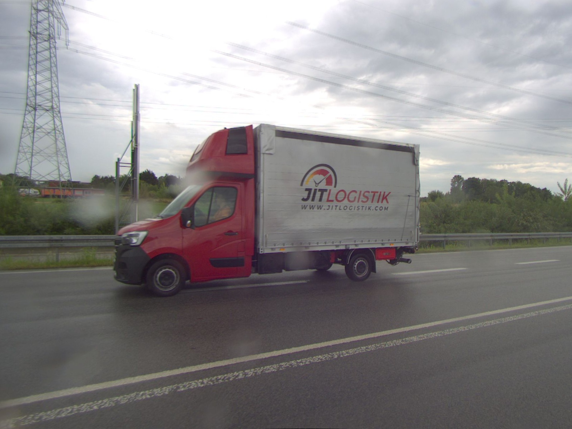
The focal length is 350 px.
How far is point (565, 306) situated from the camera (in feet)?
19.2

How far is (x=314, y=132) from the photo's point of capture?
7.64 meters

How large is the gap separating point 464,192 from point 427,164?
832 inches

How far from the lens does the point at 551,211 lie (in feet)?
108

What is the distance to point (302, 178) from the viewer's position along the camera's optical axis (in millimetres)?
7579

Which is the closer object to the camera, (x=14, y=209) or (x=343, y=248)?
(x=343, y=248)

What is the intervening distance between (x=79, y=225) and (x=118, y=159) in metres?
19.4

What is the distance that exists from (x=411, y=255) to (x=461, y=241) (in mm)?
11488

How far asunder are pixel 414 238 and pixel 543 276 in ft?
12.0

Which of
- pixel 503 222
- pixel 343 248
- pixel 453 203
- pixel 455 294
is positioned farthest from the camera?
pixel 503 222

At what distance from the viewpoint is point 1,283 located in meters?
7.01

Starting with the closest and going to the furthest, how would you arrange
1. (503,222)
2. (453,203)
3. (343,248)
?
(343,248) < (453,203) < (503,222)

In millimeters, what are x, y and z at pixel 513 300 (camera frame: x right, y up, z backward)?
(4138, -1507, -6162)

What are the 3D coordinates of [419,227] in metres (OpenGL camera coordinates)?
(3.43, -0.33, -8.83)

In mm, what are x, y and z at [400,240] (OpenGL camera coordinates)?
(2874, -628, -8651)

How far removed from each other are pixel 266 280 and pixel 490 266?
7.08 m

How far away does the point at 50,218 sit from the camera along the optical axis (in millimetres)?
26408

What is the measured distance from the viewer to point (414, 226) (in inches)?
342

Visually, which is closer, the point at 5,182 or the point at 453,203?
the point at 453,203

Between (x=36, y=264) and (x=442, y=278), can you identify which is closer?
(x=442, y=278)

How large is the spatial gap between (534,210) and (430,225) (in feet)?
89.8

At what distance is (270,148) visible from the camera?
7781mm

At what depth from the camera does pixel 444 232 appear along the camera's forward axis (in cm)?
924
